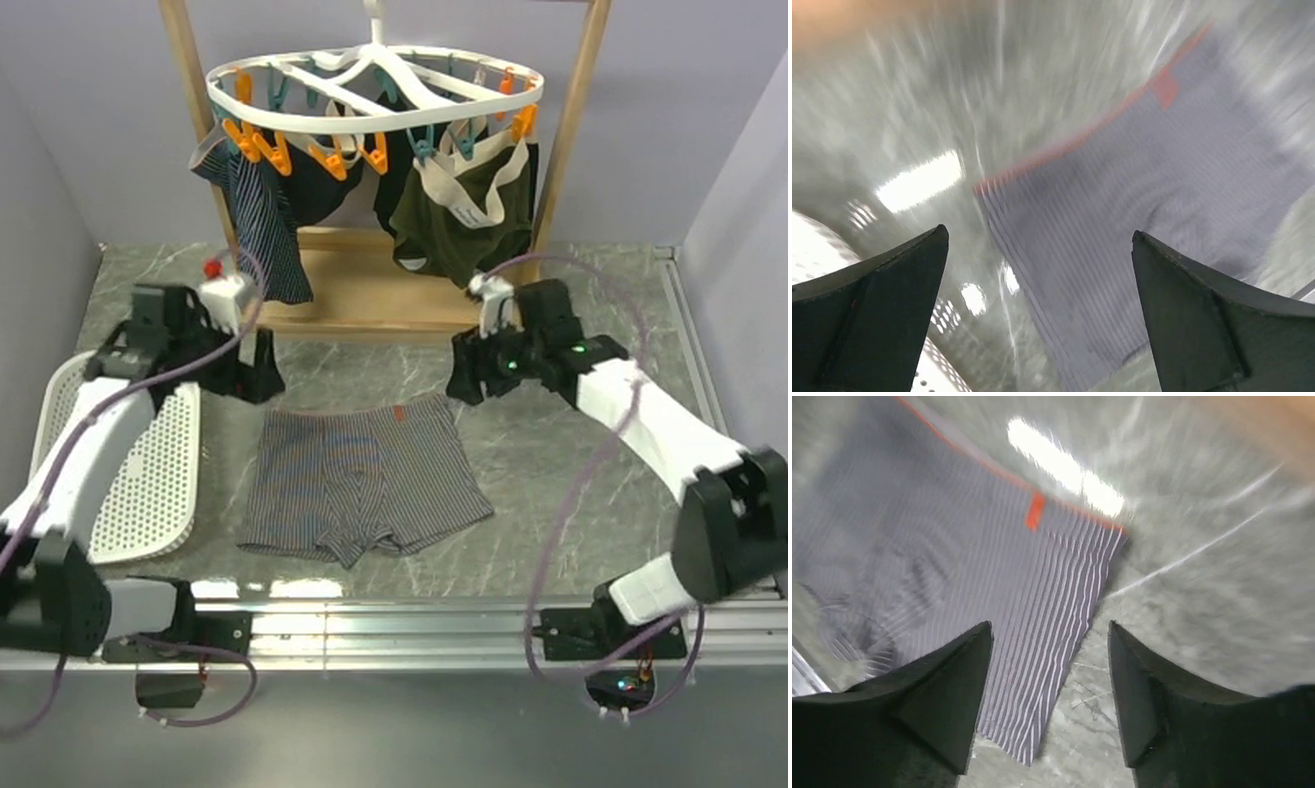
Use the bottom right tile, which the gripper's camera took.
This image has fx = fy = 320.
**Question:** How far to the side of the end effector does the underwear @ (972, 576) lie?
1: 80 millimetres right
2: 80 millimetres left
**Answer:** 2

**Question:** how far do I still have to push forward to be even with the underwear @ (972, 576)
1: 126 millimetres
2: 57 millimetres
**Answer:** 1

